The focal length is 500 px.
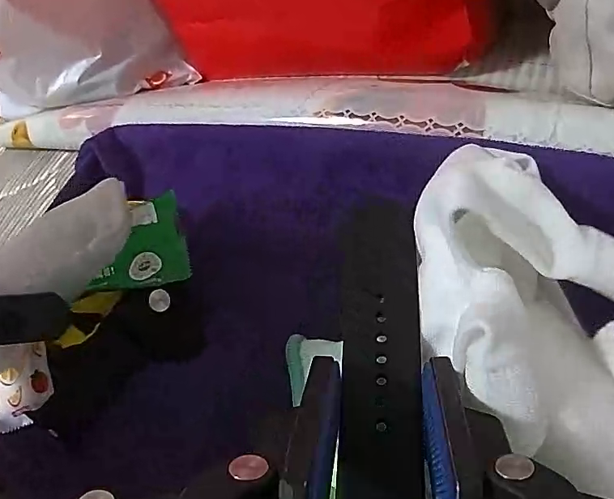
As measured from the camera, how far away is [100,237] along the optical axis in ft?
0.638

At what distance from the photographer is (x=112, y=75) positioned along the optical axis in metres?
0.359

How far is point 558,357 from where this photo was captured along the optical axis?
10.4 cm

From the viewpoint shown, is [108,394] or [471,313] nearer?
[471,313]

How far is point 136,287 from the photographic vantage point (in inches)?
8.76

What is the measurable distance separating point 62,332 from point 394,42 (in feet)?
0.752

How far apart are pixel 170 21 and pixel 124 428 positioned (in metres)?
0.289

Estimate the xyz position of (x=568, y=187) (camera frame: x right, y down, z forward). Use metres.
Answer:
(0.099, -0.024, 0.170)

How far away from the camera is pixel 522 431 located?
10.1 centimetres

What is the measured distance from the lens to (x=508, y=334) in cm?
10.8

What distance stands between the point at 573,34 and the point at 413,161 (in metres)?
0.104

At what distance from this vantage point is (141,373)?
0.219 metres

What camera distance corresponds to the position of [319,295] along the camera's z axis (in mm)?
213

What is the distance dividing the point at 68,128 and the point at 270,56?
0.174 meters

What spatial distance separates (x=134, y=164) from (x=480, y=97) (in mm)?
206

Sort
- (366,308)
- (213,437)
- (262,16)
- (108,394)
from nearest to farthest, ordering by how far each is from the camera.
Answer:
1. (366,308)
2. (213,437)
3. (108,394)
4. (262,16)

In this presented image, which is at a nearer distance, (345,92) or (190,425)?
(190,425)

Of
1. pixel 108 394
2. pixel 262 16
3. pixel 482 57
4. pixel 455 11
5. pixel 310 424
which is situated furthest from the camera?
pixel 262 16

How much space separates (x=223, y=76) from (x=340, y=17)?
0.411 ft

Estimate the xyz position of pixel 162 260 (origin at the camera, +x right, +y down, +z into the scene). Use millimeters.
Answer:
(-68, 5, 227)

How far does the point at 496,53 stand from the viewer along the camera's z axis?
0.276 meters

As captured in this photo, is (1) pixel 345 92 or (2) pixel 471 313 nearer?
(2) pixel 471 313

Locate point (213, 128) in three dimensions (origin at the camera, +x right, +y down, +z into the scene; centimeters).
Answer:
(-5.2, -6.5, 26.2)
